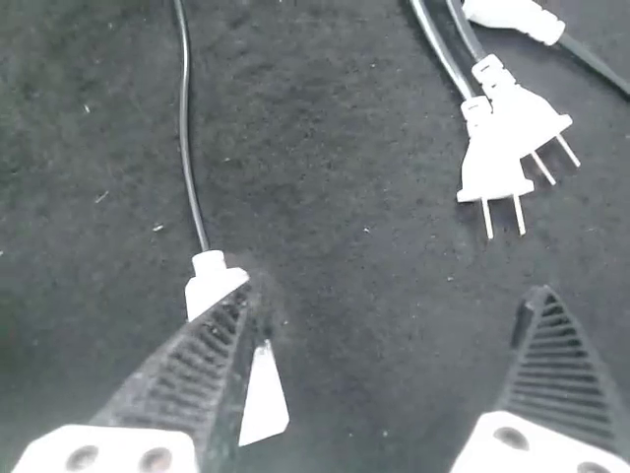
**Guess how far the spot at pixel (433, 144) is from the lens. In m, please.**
It's about 0.169 metres away.

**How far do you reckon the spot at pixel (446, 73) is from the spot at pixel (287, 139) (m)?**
Best guess: 0.067 metres.

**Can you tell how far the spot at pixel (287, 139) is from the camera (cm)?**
It's roughly 16.4 centimetres from the lens.

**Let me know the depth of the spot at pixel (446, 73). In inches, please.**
About 6.8 inches from the camera.

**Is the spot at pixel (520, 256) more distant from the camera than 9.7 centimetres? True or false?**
True

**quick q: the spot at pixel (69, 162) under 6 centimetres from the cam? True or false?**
False

